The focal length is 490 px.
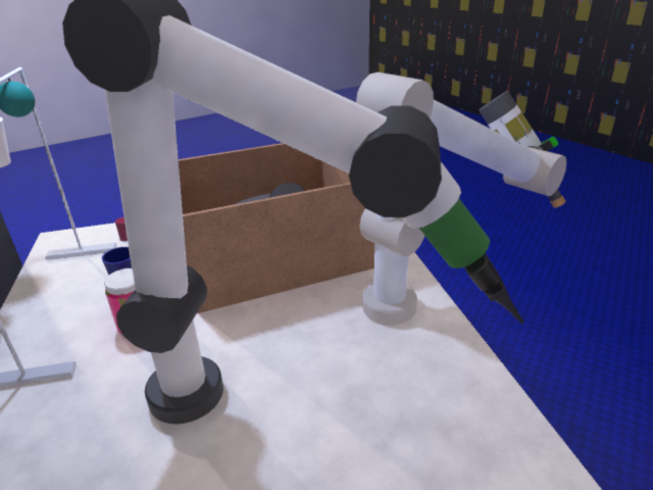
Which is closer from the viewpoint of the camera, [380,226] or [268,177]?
[380,226]

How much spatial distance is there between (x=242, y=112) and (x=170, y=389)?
462 millimetres

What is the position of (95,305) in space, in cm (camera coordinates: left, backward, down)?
(48.5, -102.2, 12.7)

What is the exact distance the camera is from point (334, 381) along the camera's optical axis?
0.822m

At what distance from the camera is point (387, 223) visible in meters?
0.850

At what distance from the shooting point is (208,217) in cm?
90.0

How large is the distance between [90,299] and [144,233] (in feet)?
1.754

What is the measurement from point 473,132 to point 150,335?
1.992 ft

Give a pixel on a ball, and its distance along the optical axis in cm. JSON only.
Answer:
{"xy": [16, 99], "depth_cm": 92.0}

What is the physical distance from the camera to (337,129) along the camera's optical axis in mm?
492

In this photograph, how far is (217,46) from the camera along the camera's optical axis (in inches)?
19.42

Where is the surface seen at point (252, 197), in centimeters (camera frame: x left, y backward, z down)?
(18.5, -121.7, -11.8)

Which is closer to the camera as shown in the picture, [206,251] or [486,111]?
[206,251]

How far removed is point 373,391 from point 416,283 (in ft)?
1.063

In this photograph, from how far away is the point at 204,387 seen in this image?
773 millimetres

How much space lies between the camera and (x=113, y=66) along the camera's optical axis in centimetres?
48.5

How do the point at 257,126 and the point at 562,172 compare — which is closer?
the point at 257,126

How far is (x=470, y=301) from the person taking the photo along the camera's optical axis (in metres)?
2.087
